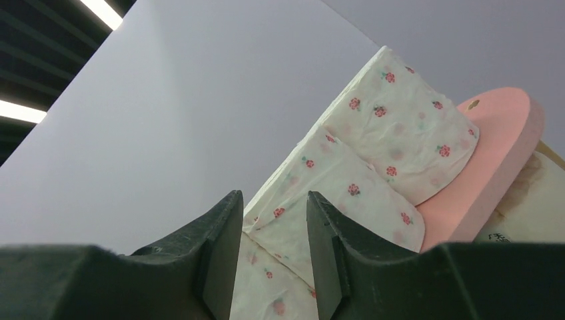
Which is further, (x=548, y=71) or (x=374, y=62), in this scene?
(x=548, y=71)

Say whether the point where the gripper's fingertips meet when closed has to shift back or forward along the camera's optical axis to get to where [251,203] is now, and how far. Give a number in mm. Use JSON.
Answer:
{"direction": "forward", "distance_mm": 87}

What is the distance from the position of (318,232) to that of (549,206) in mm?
228

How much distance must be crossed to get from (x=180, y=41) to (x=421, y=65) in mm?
502

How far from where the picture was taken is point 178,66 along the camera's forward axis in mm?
600

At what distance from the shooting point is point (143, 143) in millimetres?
598

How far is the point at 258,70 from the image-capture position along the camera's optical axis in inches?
23.31

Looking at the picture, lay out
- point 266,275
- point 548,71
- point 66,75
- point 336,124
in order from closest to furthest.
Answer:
point 266,275 < point 336,124 < point 548,71 < point 66,75

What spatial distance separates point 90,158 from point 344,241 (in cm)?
66.8

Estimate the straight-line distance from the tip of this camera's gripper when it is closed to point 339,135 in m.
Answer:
0.12

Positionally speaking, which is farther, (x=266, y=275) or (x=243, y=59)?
(x=243, y=59)

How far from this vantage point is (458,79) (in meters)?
0.55

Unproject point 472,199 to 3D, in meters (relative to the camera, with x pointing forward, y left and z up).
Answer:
(0.199, -0.134, -0.028)

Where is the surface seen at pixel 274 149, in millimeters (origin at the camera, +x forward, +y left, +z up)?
(591, 11, 22)

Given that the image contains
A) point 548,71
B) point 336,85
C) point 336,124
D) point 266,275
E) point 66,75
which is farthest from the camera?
point 66,75

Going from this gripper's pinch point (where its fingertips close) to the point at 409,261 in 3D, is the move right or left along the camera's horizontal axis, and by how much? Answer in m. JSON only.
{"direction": "right", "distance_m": 0.021}

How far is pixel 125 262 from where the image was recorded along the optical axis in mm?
40

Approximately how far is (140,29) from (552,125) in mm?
798

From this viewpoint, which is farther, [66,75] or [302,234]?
[66,75]

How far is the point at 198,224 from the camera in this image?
0.316ft

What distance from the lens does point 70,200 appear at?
60.0 cm

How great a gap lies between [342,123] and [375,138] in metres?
0.03

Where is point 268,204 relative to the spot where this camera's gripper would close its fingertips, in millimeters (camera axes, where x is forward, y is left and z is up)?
(69, 6, -15)

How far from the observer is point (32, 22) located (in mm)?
1734

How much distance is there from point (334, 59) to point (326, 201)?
0.52 meters

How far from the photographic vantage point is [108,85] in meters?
0.61

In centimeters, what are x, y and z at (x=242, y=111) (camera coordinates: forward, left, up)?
(59.2, 7.6, 9.8)
